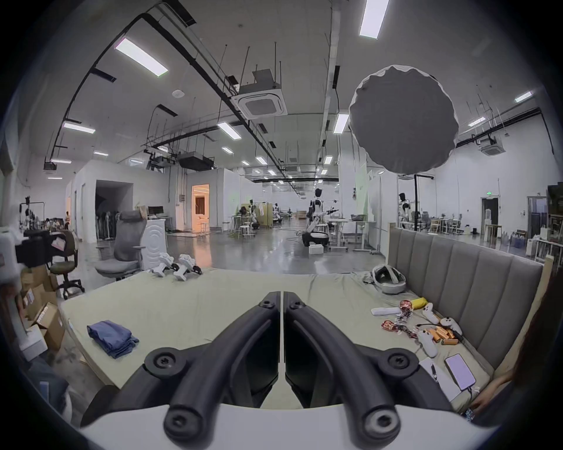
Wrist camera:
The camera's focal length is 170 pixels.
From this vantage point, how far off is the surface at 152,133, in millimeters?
Approx. 5590 millimeters.
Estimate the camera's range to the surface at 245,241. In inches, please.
Approx. 206.2 inches.
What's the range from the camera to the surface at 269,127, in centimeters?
Approx. 690.4 centimeters.
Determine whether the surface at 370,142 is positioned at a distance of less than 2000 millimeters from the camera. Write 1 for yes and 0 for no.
1
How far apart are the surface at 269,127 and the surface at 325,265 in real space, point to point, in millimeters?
Approx. 6790 millimeters.
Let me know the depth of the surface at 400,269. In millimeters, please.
Approx. 899 millimeters.
